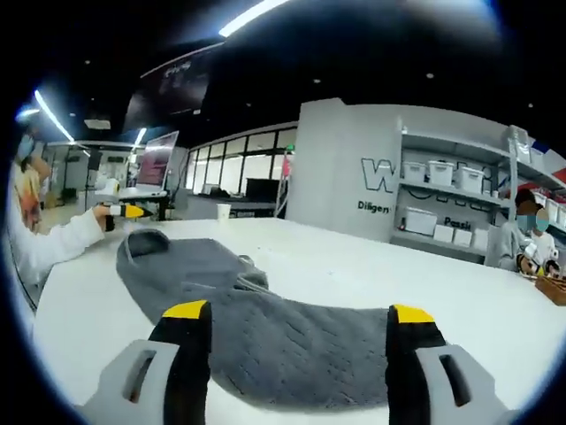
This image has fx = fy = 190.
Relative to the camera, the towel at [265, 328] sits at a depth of 7.2 inches.
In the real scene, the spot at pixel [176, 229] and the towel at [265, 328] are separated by 23.8 inches, point to point.
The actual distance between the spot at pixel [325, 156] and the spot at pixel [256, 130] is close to 97.6 inches.
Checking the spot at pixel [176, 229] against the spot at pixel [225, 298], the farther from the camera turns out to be the spot at pixel [176, 229].
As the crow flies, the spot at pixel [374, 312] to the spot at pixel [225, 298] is 8.6 inches.
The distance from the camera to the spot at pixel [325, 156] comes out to 107.4 inches.
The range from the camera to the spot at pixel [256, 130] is 168.8 inches.
